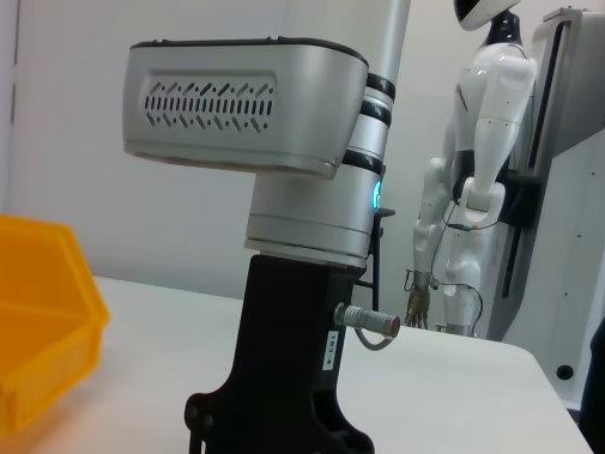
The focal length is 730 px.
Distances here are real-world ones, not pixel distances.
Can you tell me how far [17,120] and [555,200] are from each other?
1.524 metres

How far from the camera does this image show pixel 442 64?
8.621 feet

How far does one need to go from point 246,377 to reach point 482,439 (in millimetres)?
308

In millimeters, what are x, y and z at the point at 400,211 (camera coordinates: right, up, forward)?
(365, 58, 2752)

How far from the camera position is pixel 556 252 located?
79.42 inches

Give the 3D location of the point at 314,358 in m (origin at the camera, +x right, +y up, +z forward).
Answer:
(0.005, -0.052, 0.285)

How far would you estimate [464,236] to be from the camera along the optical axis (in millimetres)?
1882

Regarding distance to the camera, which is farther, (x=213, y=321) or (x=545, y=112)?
(x=545, y=112)

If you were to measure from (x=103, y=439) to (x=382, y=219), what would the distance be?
233.6cm

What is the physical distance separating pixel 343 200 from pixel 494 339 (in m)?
1.922

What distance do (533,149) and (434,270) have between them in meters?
0.420

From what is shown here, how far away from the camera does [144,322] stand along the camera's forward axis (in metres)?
0.697

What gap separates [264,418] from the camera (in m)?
0.292

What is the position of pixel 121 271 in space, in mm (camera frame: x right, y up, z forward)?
(-218, -54, 870)

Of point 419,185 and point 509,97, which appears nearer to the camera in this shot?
point 509,97

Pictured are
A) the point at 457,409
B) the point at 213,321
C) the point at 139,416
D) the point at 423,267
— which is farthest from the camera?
the point at 423,267

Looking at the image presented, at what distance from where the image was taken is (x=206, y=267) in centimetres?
86.3

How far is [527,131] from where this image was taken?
2.043 m

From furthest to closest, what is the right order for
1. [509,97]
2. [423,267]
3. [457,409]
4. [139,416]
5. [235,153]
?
[423,267] > [509,97] > [457,409] > [139,416] > [235,153]

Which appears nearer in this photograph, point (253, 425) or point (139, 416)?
point (253, 425)

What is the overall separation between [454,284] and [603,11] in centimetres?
80.4

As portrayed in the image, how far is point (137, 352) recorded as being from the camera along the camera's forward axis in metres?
0.616

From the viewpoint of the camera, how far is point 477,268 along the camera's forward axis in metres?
1.889
